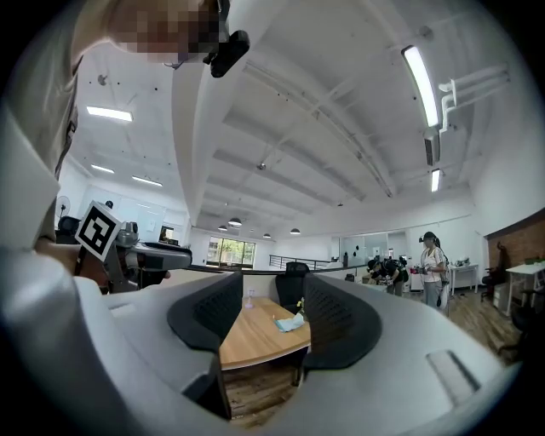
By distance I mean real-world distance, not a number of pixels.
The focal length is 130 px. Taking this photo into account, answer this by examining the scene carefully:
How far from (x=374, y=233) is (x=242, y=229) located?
641.0 centimetres

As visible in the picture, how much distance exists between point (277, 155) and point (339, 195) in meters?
3.428

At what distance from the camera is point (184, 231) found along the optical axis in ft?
15.748

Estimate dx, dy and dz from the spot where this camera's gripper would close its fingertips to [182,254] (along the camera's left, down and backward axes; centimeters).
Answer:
(14.3, 1.5, -7.9)

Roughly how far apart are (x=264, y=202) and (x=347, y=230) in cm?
415.3

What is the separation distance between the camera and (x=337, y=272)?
2133 millimetres

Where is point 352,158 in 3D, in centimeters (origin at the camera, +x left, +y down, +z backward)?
(-217.2, -147.3, -295.3)

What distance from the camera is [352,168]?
3333 millimetres

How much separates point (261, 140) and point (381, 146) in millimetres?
2875

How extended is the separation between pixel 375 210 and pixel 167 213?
8.805 m

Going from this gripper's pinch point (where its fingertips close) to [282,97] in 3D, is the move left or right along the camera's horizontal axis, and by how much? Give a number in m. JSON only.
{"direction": "right", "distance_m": 0.168}

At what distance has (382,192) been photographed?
4165mm

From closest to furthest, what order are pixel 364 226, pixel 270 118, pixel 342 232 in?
pixel 270 118
pixel 364 226
pixel 342 232

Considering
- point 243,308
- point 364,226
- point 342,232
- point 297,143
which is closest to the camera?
point 243,308

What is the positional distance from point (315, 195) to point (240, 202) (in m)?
3.647

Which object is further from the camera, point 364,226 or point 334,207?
point 334,207

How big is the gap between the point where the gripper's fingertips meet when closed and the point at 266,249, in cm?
737.3

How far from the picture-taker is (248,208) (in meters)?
6.705

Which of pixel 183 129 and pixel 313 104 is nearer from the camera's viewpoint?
pixel 183 129

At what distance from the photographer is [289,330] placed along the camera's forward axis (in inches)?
25.45

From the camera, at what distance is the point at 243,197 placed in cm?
585.2

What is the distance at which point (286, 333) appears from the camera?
2.032 feet

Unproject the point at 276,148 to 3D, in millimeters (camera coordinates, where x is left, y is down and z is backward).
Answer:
(-109, -1549, -2858)

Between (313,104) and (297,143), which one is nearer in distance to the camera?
(313,104)

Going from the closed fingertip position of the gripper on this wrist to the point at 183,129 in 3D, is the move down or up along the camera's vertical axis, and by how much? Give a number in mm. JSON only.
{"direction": "up", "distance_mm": 840}

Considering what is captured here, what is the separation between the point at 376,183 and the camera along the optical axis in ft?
12.293

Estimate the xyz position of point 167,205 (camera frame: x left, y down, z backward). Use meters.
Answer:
(4.372, -0.342, -4.520)
